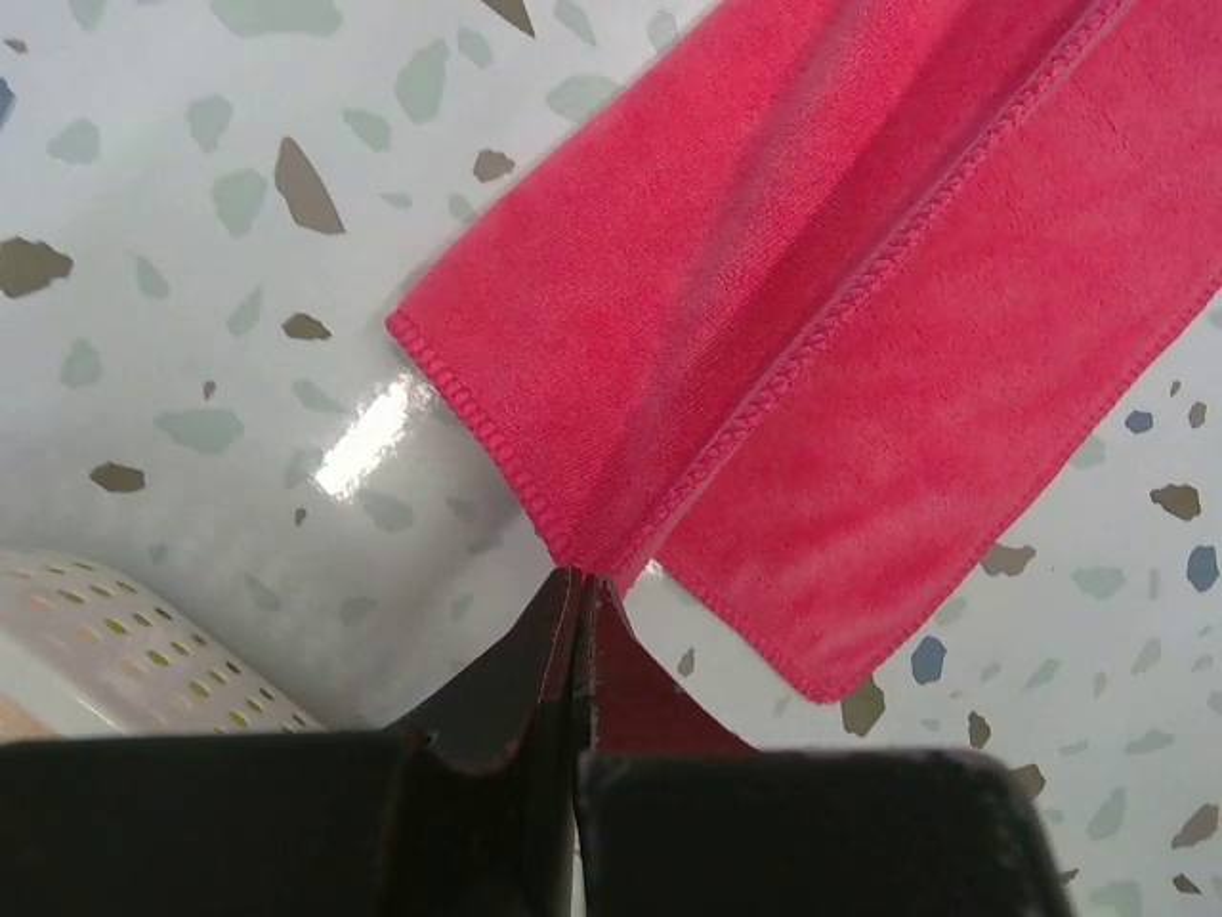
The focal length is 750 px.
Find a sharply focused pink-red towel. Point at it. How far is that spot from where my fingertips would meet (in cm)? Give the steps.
Where the fingertips would meet: pixel (582, 588), depth ≈ 14.8 cm
Sharply focused pink-red towel: pixel (799, 319), depth ≈ 19.9 cm
Ahead = object depth - fingertip depth = 19.9 - 14.8 = 5.1 cm
Right of the fingertips ≈ 5.5 cm
Down from the fingertips ≈ -6.3 cm
Total distance = √(ahead² + right² + down²) = √(5.1² + 5.5² + (-6.3)²) = 9.8 cm
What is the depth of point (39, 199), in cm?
19.1
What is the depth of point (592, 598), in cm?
12.5
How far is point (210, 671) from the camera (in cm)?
18.1
